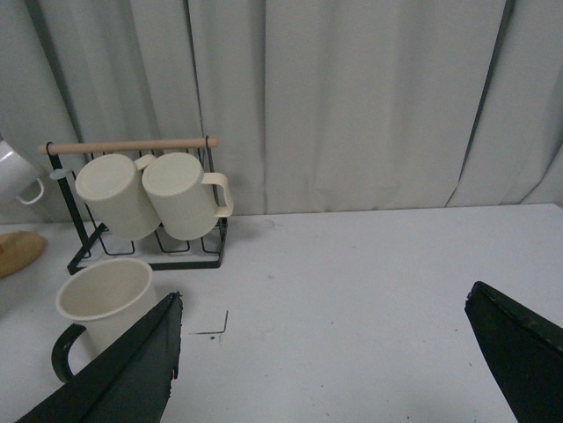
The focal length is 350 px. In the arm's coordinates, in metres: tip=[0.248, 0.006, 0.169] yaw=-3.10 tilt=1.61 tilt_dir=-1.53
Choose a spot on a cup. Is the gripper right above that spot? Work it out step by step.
Cup: pixel (177, 184)
Going straight down, the gripper lands: below the picture
Offset right in the picture ≈ -0.138 m
Offset up in the picture ≈ 0.310 m
Picture right, in the arm's axes = (cos(yaw), sin(yaw)) = (cos(-3.10), sin(-3.10)) = (-0.999, -0.042)
Picture up, in the arm's axes = (-sin(yaw), cos(yaw)) = (0.042, -0.999)
Move = offset right × picture right + offset up × picture up = -0.138 × (-0.999, -0.042) + 0.310 × (0.042, -0.999) = (0.151, -0.304) m
New position = tip + move = (0.248, 0.006) + (0.151, -0.304) = (0.399, -0.298) m
Length of the move = √(0.151² + (-0.304)²) = 0.339 m
Lined up (within 0.02 m)? 0.339 ≥ 0.02, so no
